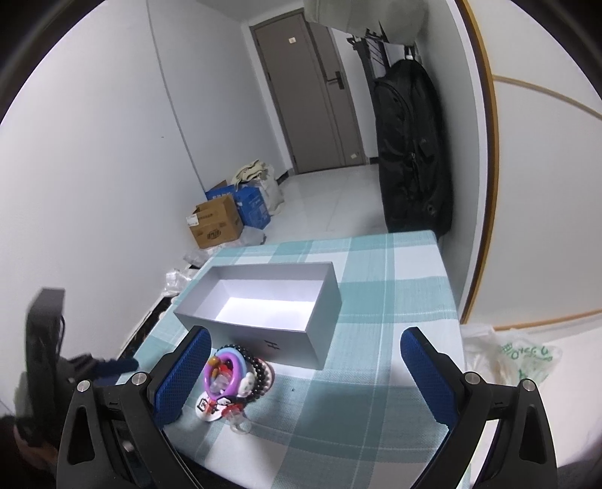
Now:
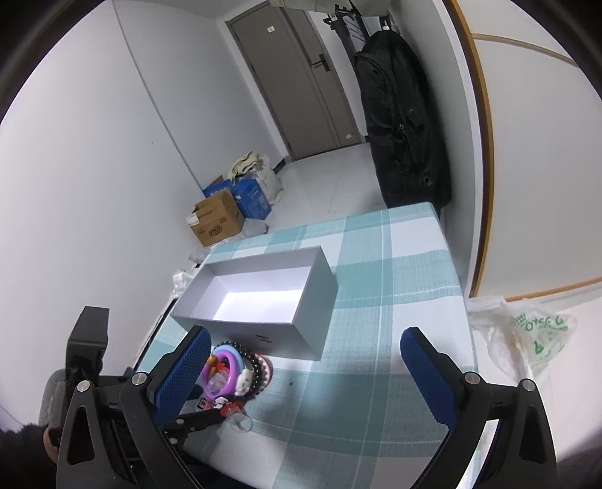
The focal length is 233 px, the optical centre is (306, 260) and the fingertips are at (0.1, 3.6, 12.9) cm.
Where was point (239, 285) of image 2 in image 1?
[244, 290]
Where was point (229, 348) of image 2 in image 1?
[233, 351]
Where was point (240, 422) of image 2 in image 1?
[240, 424]
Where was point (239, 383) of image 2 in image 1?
[242, 385]
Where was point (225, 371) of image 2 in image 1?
[228, 373]
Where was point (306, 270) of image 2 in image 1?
[317, 284]
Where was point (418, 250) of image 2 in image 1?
[419, 274]
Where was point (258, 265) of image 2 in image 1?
[267, 273]
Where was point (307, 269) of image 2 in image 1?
[319, 283]
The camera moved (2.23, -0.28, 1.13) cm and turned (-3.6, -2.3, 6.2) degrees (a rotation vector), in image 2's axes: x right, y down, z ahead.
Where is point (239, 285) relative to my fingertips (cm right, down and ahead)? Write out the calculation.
Same point in image 1: (244, 290)
Lens distortion: small
With the camera's turn undone = (244, 290) rotated by (3.6, 2.3, -6.2) degrees = (257, 281)
Parallax in x = 257 - 239 = 18 px
Pixels from centre = 257 - 306 = -49 px
Depth = (focal length · move right - pixels from centre · move ahead) / parallax = (233 · 2.23 - (-49) · 1.13) / 18 = (519.59 - (-55.37)) / 18 = 574.96 / 18 = 31.9 cm
Right of the camera ≈ -9.5 cm
Down from the camera ≈ 3.5 cm
Offset = (right, down, depth) - fingertips = (-9.5, 3.5, 31.9) - (0.1, 3.6, 12.9) = (-9.6, -0.1, 19.0) cm
Between the fingers? no
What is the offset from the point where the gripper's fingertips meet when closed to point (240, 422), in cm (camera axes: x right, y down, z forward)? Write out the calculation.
Same point in image 1: (240, 424)
Lens distortion: too large to triangulate
Estimated depth ≈ 17.4 cm
Right of the camera ≈ -6.3 cm
Down from the camera ≈ 15.3 cm
Offset = (right, down, depth) - fingertips = (-6.3, 15.3, 17.4) - (0.1, 3.6, 12.9) = (-6.4, 11.7, 4.5) cm
Between the fingers? no
